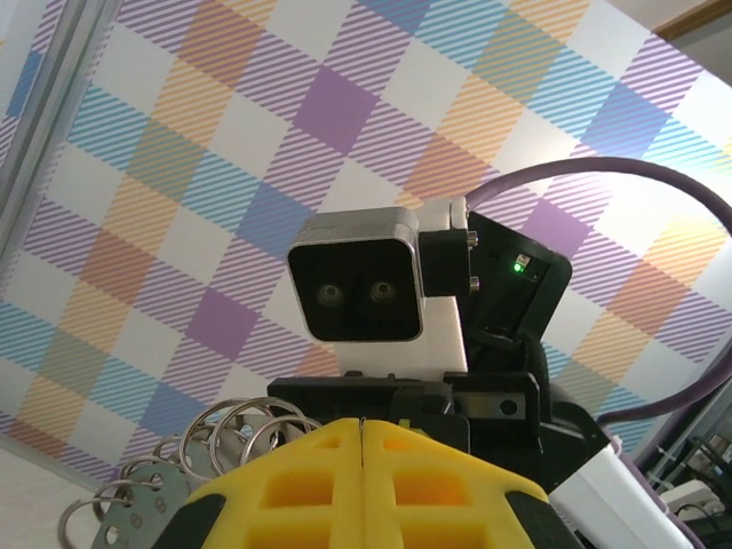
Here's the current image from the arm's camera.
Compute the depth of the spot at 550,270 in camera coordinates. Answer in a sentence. From the viewpoint of this photo, the spot at 550,270 is 9.0 inches away.
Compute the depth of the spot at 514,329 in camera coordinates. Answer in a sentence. From the viewpoint of this photo, the spot at 514,329 is 9.3 inches away.
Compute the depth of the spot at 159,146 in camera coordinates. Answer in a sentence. From the viewpoint of this photo, the spot at 159,146 is 24.5 inches away.
